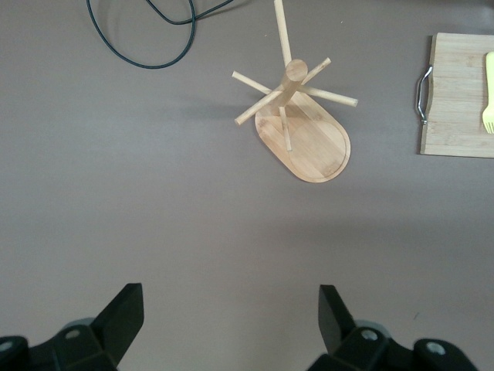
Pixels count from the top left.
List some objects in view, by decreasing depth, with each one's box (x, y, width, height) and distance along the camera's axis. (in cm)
- wooden mug tree: [232, 0, 125, 182]; 61.7 cm
- wooden cutting board: [421, 33, 73, 125]; 60.2 cm

